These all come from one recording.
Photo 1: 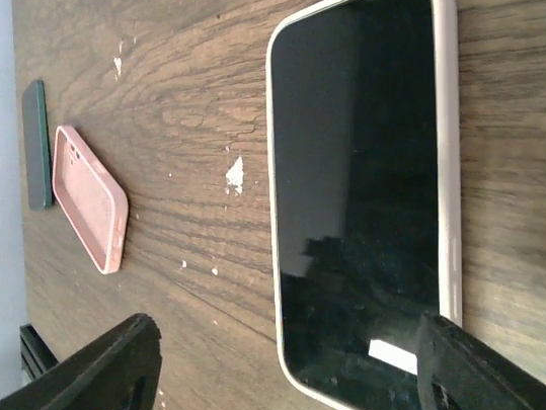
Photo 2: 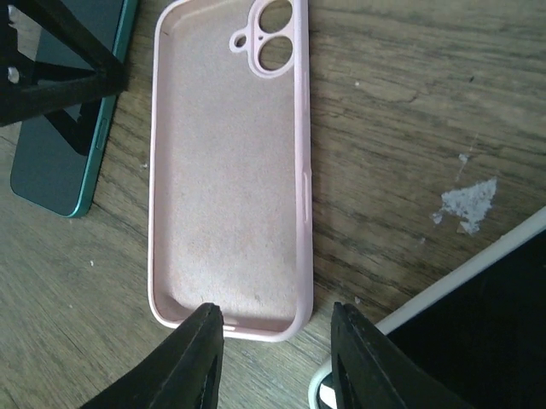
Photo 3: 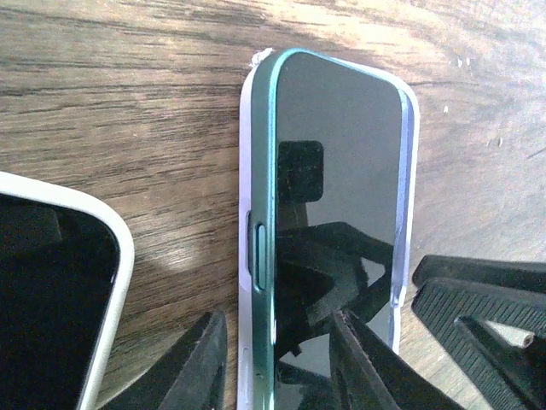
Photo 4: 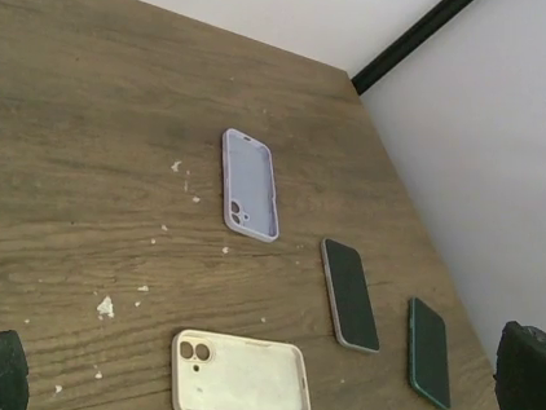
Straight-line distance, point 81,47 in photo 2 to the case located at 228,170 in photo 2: 3.5 in.
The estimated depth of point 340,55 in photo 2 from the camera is 5.3 in.
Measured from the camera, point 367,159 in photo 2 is 5.0 in away.
